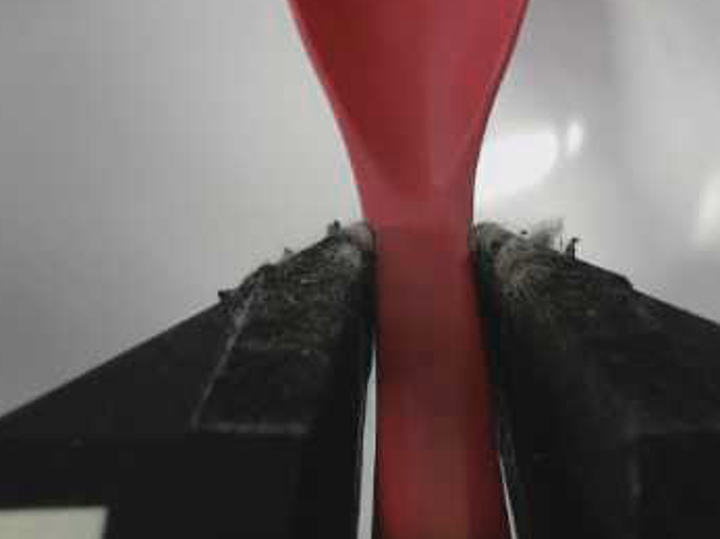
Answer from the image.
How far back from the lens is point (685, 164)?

20.8 cm.

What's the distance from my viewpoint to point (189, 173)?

24.7 cm.

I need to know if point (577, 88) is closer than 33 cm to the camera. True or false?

True.

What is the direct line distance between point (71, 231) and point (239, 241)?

3.1 cm.

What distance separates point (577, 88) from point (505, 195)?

2.3 cm.

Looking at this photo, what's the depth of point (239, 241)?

25.1 cm.

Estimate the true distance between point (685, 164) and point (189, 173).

9.1 cm.

